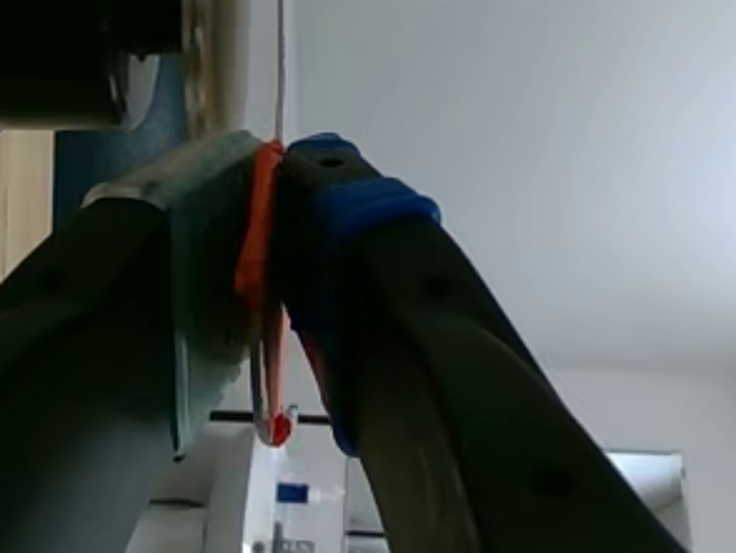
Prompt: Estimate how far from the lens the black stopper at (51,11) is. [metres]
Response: 0.13

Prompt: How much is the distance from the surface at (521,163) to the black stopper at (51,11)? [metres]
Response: 1.64

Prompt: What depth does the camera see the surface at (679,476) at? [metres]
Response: 2.58

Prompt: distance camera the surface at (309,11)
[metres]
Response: 1.38

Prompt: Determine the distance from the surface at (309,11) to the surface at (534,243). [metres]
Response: 0.81

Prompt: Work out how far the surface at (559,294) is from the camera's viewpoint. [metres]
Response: 2.21

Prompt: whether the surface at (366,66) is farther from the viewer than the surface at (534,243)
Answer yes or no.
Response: No.

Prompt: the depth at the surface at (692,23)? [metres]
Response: 1.36

